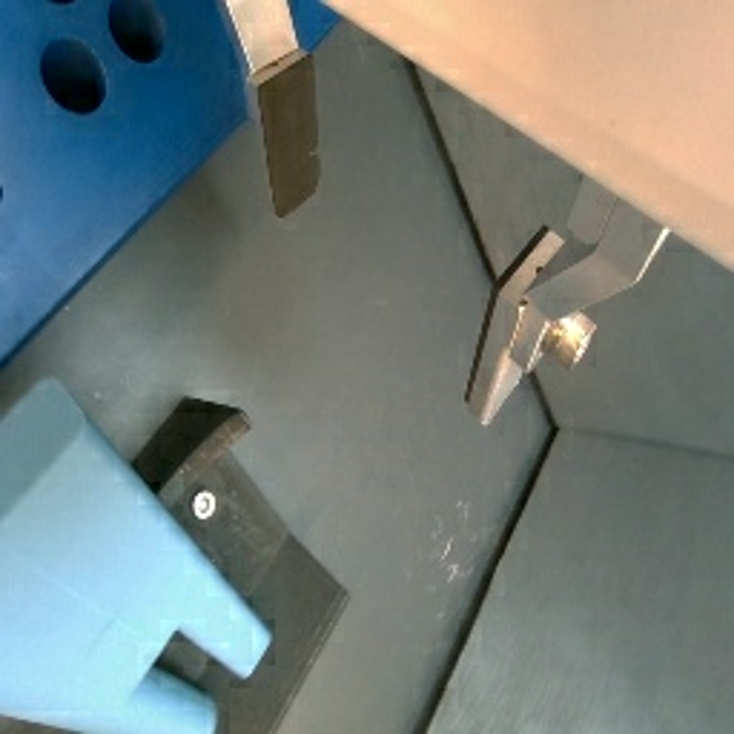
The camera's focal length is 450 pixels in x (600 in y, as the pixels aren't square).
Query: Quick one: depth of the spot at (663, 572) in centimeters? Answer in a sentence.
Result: The z-distance from the camera to the spot at (663, 572) is 33.6 centimetres.
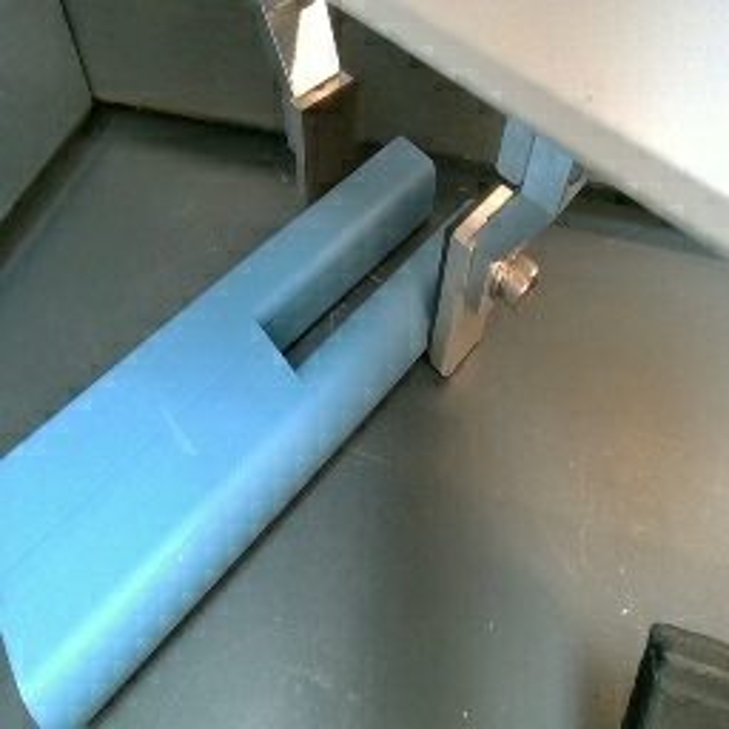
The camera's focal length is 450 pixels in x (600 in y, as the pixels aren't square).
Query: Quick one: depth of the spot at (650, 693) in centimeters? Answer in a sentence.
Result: The z-distance from the camera to the spot at (650, 693) is 7.3 centimetres.
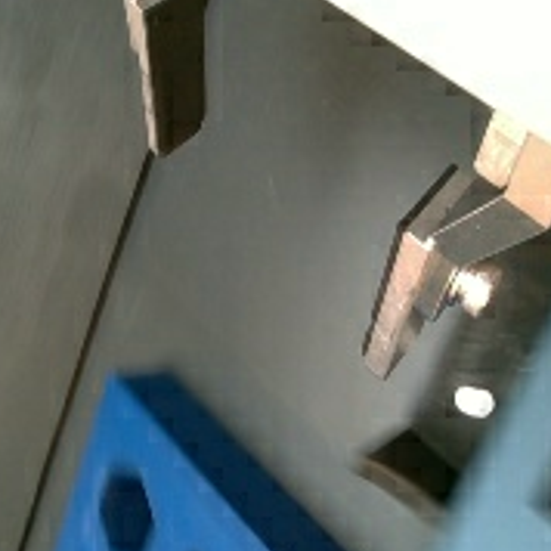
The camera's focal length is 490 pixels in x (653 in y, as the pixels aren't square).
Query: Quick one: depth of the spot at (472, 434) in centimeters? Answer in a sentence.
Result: The z-distance from the camera to the spot at (472, 434) is 22.2 centimetres.
